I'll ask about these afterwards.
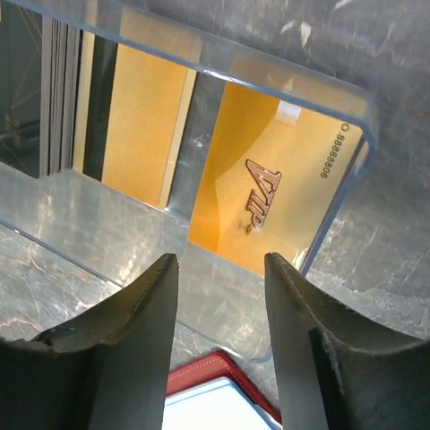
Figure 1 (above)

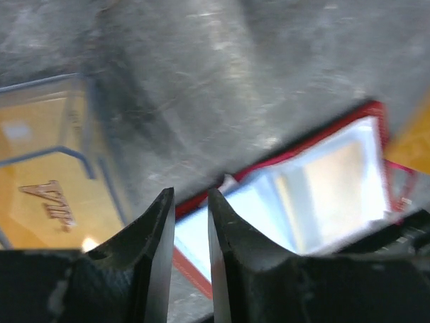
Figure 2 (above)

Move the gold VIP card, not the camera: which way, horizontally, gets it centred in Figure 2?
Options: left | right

right

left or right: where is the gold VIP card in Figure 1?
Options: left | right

right

